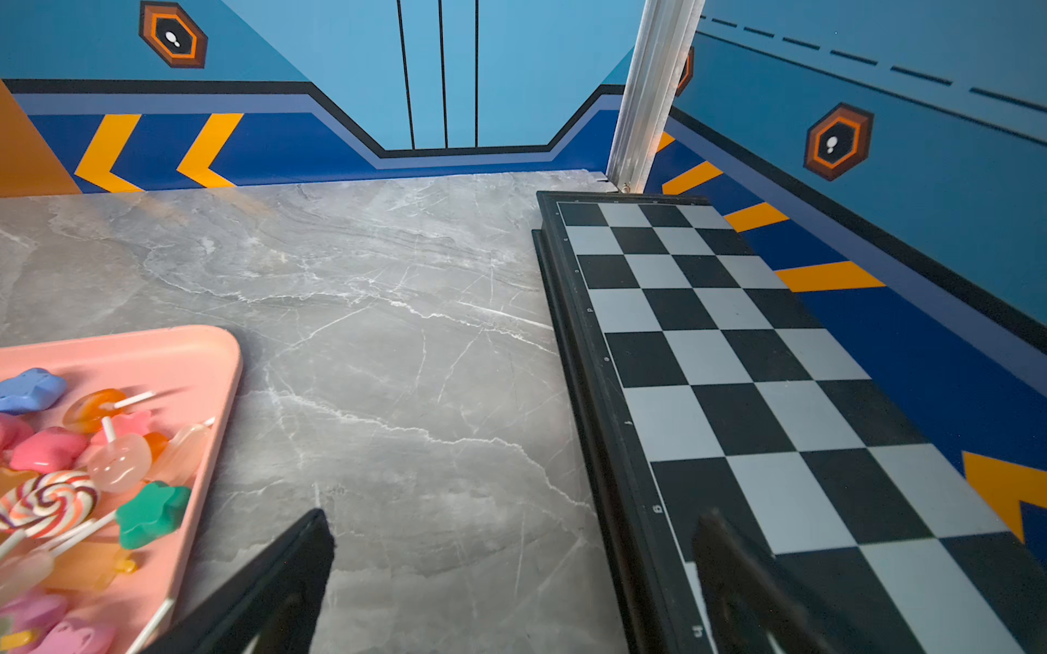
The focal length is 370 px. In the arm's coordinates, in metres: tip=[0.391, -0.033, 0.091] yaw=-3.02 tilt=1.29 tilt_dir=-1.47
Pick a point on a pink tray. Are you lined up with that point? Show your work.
Pink tray: at (183, 362)
Where the gripper would land if it went straight down: (501, 606)
Error right in the image ≈ -0.188 m
Error up in the image ≈ 0.104 m
Image right, in the arm's axes = (cos(yaw), sin(yaw)) = (cos(-3.02), sin(-3.02)) = (-0.993, -0.121)
Image up, in the arm's axes = (-sin(yaw), cos(yaw)) = (0.121, -0.993)
Move = error right · image right + error up · image up = -0.188 · (-0.993, -0.121) + 0.104 · (0.121, -0.993) = (0.199, -0.081) m
Target = tip + move = (0.391, -0.033) + (0.199, -0.081) = (0.590, -0.114) m
Length of the move = √(0.199² + (-0.081)²) = 0.215 m
Lined up (within 0.02 m)? 0.215 ≥ 0.02, so no
